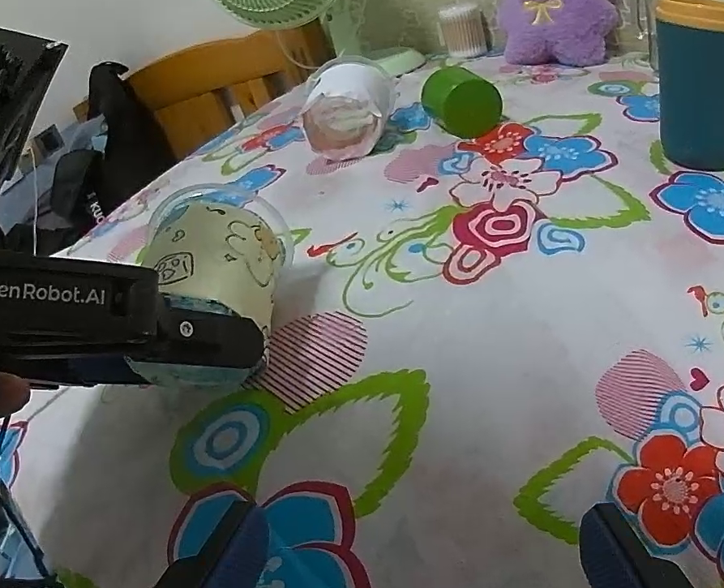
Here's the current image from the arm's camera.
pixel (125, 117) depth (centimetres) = 100
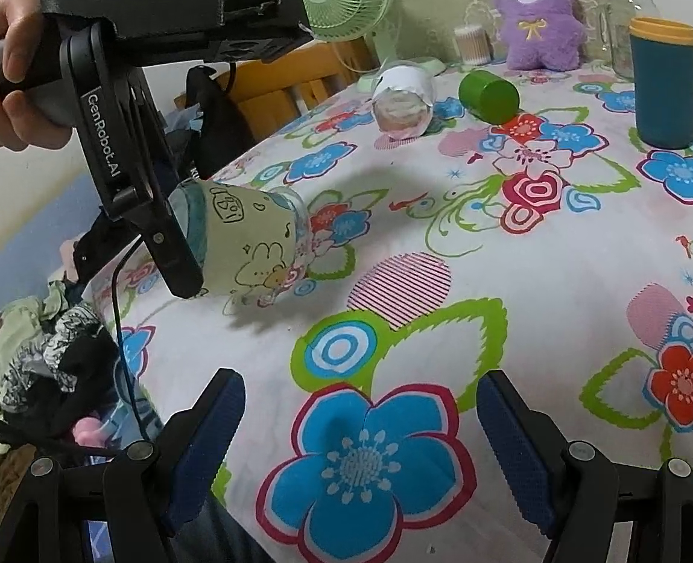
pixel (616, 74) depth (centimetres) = 36
